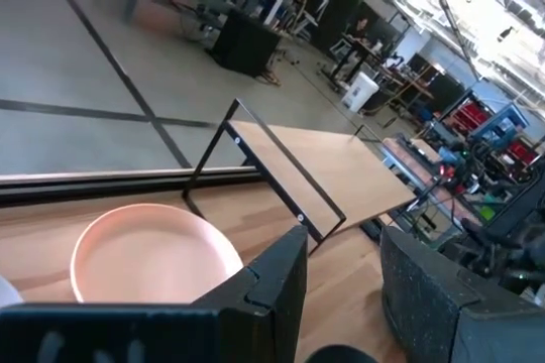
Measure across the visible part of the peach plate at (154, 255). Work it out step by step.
Real span ≈ 18.0 cm
Edge pixels: (73, 252), (237, 254)
Span in pixels = sqrt((237 - 73)^2 + (254 - 252)^2) = 164 px
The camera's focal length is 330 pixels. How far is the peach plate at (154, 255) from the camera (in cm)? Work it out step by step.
Distance = focal length * real span / span in pixels = 330 * 18.0 / 164 = 36.2 cm
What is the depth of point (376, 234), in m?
0.774
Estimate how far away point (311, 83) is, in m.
5.299
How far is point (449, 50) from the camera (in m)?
4.317
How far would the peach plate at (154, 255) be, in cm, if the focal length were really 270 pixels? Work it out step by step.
Distance = focal length * real span / span in pixels = 270 * 18.0 / 164 = 29.6 cm
